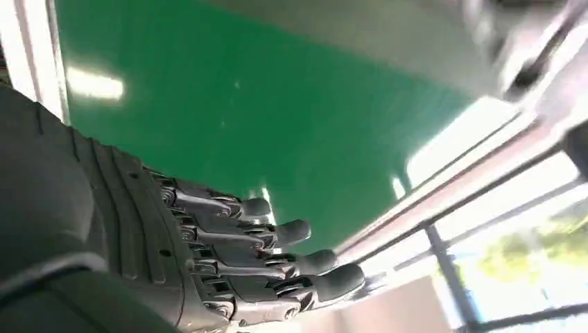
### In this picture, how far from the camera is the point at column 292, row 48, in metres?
Somewhere near 0.26 m.

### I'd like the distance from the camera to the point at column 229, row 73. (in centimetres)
I'd estimate 27 cm.

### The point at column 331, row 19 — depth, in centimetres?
It's 24 cm away.

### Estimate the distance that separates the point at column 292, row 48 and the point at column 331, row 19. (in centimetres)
About 4 cm apart.

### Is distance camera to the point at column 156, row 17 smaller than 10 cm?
No

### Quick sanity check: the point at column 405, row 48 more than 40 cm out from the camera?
No

